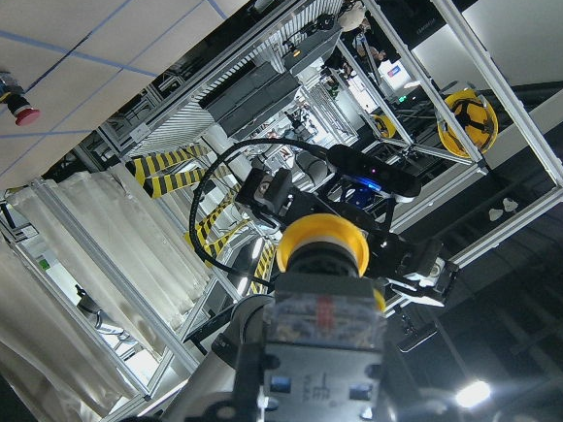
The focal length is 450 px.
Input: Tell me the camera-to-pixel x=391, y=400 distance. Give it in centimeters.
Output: That's 11.7 cm.
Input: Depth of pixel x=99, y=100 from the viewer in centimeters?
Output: 111.0 cm or so.
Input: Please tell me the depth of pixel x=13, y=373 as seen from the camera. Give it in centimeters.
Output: About 210.2 cm from the camera.
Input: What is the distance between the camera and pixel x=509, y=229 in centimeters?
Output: 117.9 cm.
